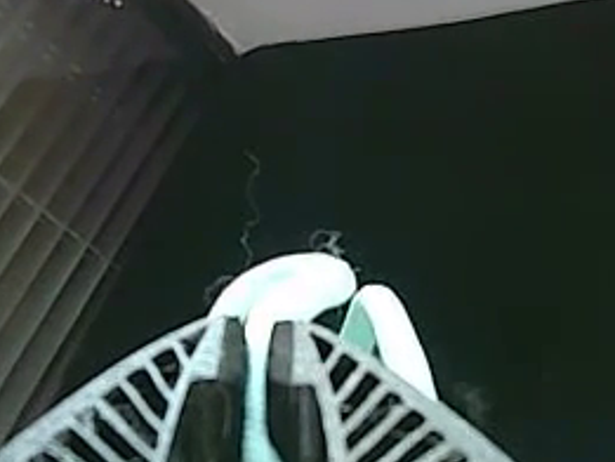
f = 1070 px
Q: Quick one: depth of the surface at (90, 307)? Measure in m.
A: 0.700 m.
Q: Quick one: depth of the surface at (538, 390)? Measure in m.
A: 0.485 m.
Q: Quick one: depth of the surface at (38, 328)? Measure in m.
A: 0.687 m.
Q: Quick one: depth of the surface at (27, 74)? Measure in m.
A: 0.678 m.
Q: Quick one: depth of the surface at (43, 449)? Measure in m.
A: 0.110 m.
